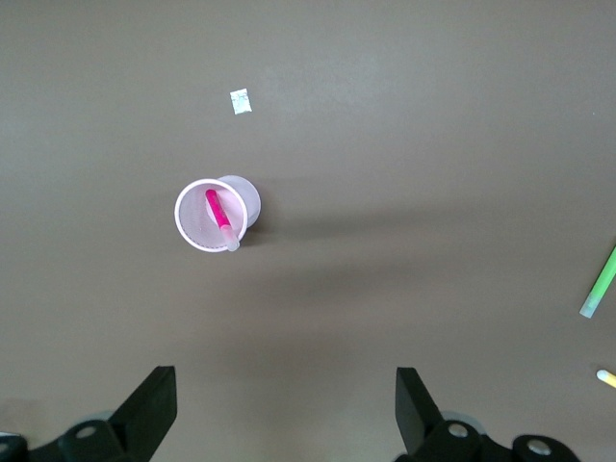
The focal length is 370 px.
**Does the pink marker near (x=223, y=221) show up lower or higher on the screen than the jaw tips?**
higher

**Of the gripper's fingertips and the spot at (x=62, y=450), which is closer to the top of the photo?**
the gripper's fingertips

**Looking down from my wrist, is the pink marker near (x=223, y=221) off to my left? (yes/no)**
yes

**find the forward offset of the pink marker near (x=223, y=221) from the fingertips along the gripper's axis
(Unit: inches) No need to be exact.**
about 12 inches

